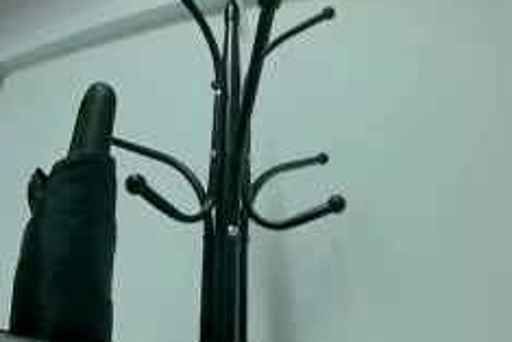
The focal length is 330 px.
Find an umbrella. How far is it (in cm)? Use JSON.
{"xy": [70, 227], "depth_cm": 19.8}
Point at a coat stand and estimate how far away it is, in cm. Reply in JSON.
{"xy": [229, 168], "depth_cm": 39.8}
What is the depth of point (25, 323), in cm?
17.7
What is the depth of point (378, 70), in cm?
79.3
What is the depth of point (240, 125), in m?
0.368
